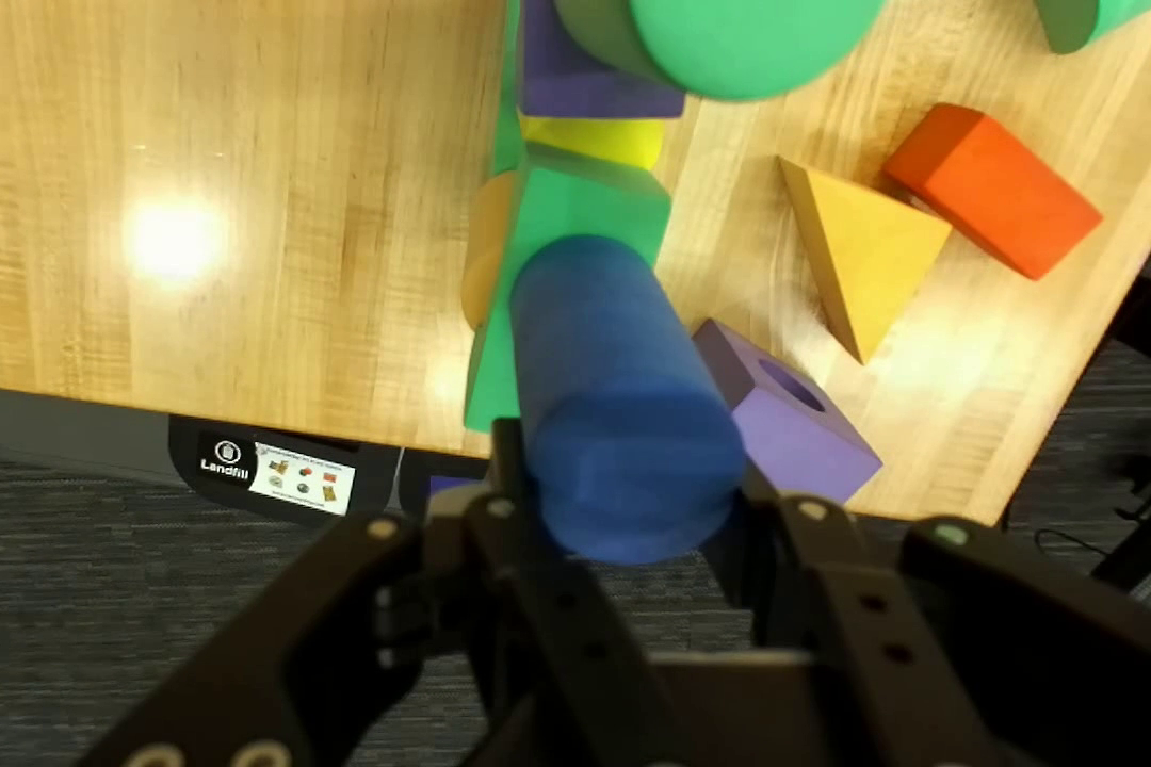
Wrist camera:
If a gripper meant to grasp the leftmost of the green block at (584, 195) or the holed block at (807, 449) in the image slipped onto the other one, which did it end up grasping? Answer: the holed block
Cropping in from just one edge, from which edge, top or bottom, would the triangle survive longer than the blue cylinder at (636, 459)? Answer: bottom
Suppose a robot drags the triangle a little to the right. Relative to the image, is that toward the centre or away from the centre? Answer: away from the centre
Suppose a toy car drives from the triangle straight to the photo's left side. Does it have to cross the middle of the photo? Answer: yes
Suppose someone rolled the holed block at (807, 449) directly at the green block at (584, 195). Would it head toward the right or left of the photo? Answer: left
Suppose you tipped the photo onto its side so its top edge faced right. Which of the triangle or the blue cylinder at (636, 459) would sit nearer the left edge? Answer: the blue cylinder
